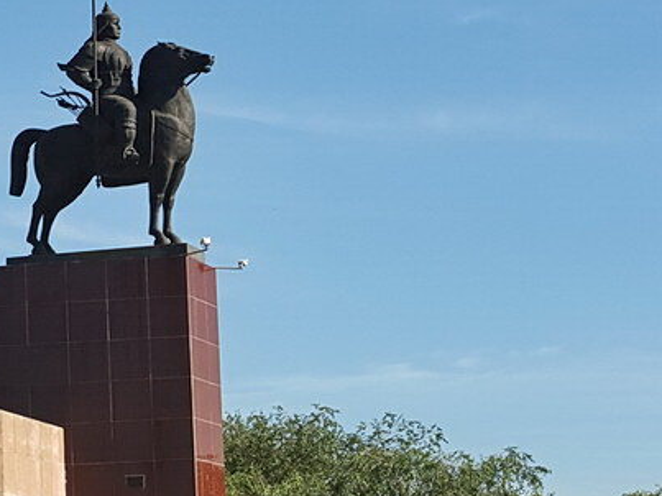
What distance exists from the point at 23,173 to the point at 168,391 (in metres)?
4.37

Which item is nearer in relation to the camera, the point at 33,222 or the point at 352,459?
the point at 33,222

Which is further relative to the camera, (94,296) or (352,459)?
(352,459)

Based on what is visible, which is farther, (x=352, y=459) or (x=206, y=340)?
(x=352, y=459)

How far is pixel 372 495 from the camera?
46.6 metres

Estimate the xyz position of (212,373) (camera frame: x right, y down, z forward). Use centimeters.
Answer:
(-174, 185, 3236)

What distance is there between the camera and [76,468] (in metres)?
31.3

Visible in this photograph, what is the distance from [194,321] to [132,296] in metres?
0.97

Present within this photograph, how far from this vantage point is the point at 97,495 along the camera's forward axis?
102 ft

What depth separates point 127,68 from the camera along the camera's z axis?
32.7 metres

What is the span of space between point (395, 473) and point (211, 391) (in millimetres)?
14910

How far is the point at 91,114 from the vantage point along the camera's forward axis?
1278 inches

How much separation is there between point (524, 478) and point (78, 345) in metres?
15.9

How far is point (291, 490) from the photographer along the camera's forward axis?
45.2 metres

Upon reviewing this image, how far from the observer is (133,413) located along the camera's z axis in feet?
103

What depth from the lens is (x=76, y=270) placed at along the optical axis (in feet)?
105

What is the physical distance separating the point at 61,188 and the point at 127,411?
11.8 ft

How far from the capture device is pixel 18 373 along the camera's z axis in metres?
31.7

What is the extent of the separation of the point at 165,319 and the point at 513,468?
1532 centimetres

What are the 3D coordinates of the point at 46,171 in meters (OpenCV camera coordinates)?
(-4.24, -1.14, 32.68)

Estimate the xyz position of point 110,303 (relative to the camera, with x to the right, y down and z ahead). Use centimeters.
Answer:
(-318, 80, 3174)
